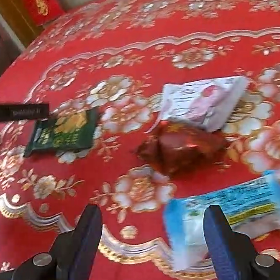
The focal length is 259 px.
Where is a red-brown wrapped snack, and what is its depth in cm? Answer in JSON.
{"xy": [182, 146], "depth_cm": 17.1}
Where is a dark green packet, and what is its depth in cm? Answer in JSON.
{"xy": [64, 131], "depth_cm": 27.0}
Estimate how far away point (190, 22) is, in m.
0.336
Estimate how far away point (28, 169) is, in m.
0.273
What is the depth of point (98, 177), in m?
0.226
